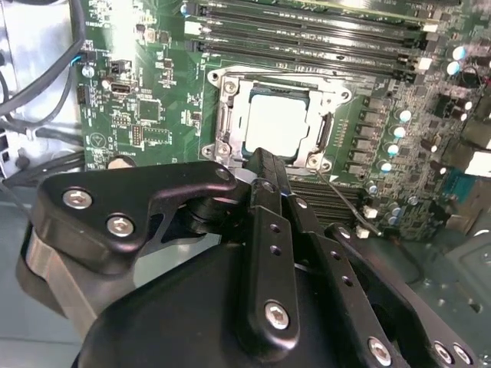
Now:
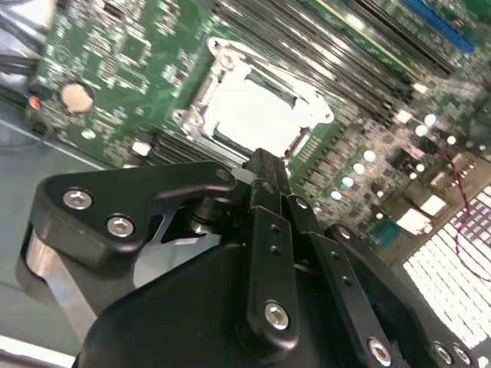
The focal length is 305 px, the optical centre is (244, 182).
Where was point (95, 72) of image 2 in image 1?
[127, 143]
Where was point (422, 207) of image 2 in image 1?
[488, 146]
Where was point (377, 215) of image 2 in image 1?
[441, 171]
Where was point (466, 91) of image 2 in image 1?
[488, 4]
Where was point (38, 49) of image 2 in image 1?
[80, 142]
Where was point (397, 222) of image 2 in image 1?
[466, 171]
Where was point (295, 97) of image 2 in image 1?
[307, 91]
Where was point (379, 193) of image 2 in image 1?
[433, 148]
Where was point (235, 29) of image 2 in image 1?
[226, 55]
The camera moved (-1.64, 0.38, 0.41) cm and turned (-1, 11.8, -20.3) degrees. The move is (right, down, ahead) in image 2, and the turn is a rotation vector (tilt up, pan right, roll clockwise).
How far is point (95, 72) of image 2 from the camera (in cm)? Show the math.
Same point in image 1: (127, 143)
Lens distortion: small
Corrected for the turn = (127, 143) rotated by (1, -11.8, 20.3) degrees = (74, 79)
Parallax in x = 74 − 95 = -21 px
Pixels from centre = 74 − 244 = -170 px
Depth = (focal length × move right − pixels from centre × move ahead) ÷ parallax = (305 × (-1.64) − (-170) × 0.41) ÷ (-21) = (-500.2 − (-69.7)) ÷ (-21) = -430.5 ÷ (-21) = 20.5 cm
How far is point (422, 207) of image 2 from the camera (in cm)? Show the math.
Same point in image 1: (488, 146)
Lens distortion: small
Corrected for the turn = (488, 146) rotated by (1, -11.8, 20.3) degrees = (398, 211)
Parallax in x = 398 − 422 = -24 px
Pixels from centre = 398 − 244 = 154 px
Depth = (focal length × move right − pixels from centre × move ahead) ÷ parallax = (305 × (-1.64) − 154 × 0.41) ÷ (-24) = (-500.2 − 63.14) ÷ (-24) = -563.34 ÷ (-24) = 23.5 cm
